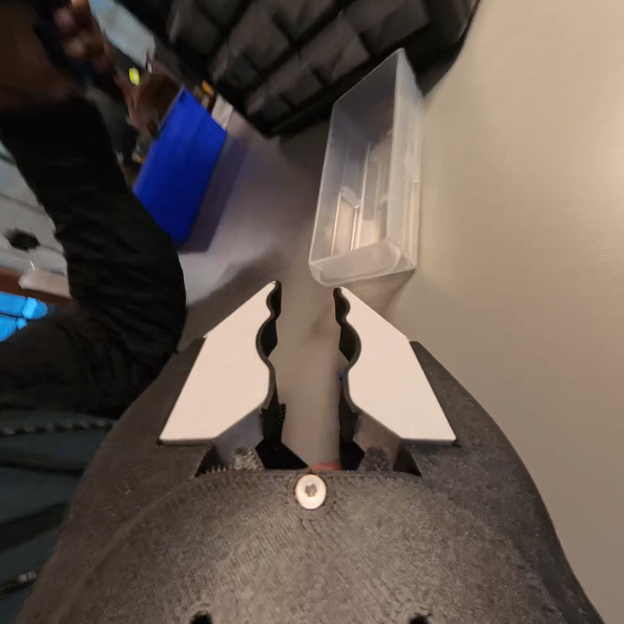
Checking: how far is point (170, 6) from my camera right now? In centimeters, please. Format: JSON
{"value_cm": 24.7}
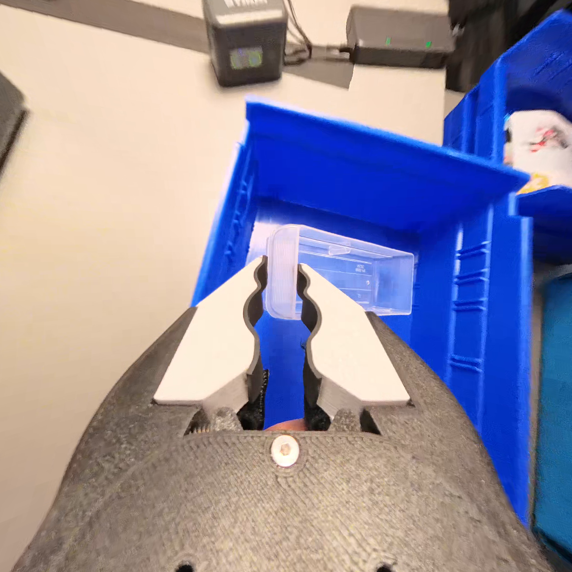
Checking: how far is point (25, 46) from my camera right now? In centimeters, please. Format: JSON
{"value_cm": 24.7}
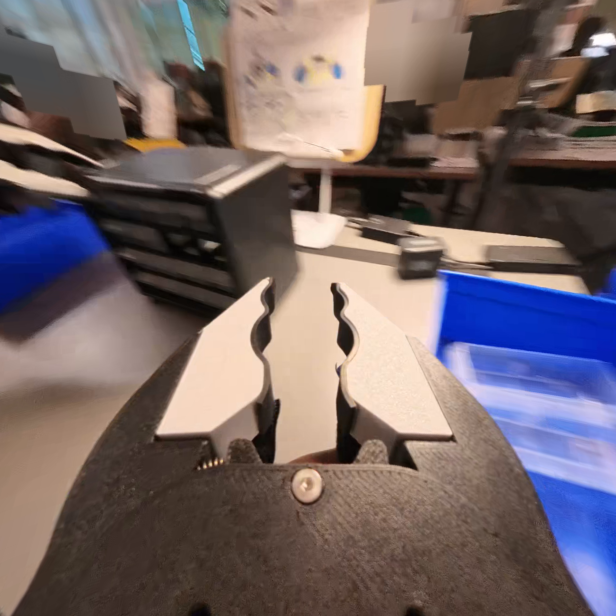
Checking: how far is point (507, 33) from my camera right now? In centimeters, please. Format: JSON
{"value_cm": 109.9}
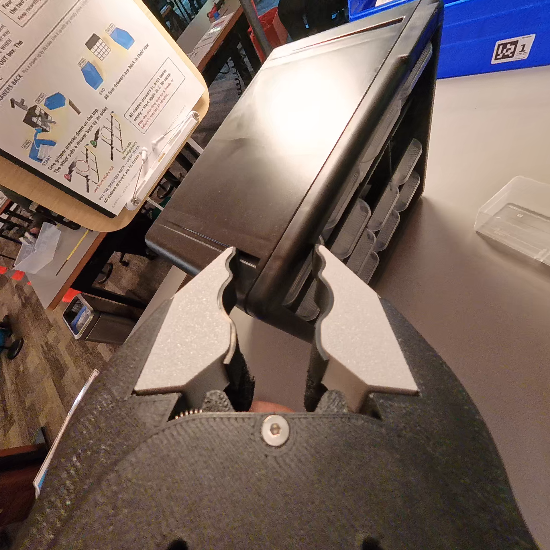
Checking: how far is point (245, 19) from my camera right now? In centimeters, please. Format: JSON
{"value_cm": 167.0}
